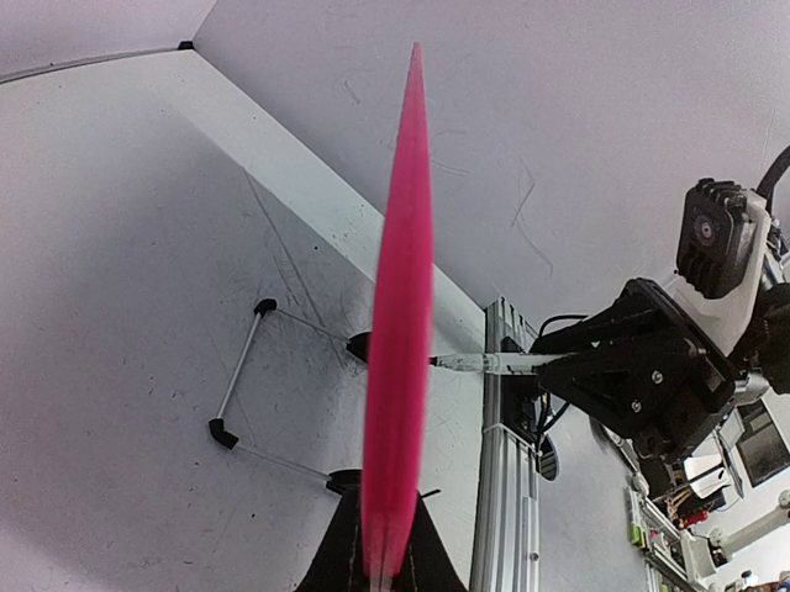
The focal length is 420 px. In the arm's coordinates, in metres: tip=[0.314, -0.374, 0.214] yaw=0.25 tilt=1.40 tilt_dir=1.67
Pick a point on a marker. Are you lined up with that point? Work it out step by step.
Marker: pixel (509, 364)
Going straight down, the gripper lands at: (168, 575)
Offset right in the picture ≈ 0.073 m
Offset up in the picture ≈ 0.083 m
Picture right, in the arm's axes = (cos(yaw), sin(yaw)) = (cos(0.25), sin(0.25)) = (0.969, 0.247)
Picture up, in the arm's axes = (-sin(yaw), cos(yaw)) = (-0.247, 0.969)
Move = offset right × picture right + offset up × picture up = 0.073 × (0.969, 0.247) + 0.083 × (-0.247, 0.969) = (0.050, 0.098) m
Goal = tip + move = (0.314, -0.374) + (0.050, 0.098) = (0.364, -0.276) m
Length of the move = √(0.050² + 0.098²) = 0.110 m
Lined up (within 0.02 m)? 0.110 ≥ 0.02, so no
